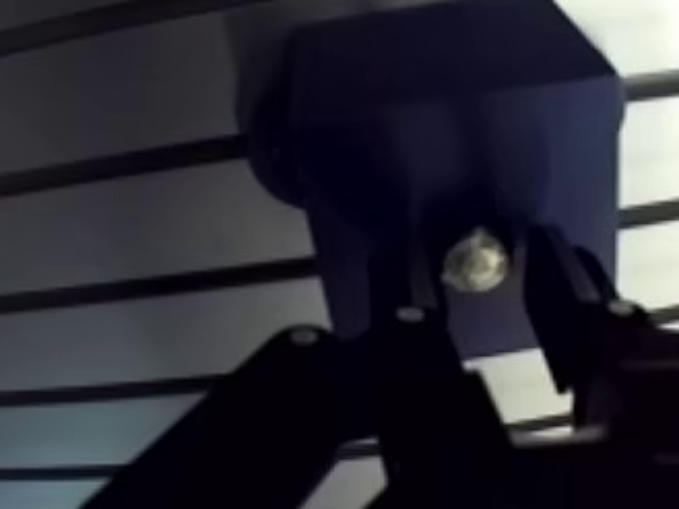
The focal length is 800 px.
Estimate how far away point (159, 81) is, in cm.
24.1
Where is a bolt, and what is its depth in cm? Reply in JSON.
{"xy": [477, 264], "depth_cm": 18.0}
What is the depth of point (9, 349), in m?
0.296
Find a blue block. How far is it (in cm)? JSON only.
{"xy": [442, 116], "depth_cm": 17.3}
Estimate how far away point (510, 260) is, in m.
0.182
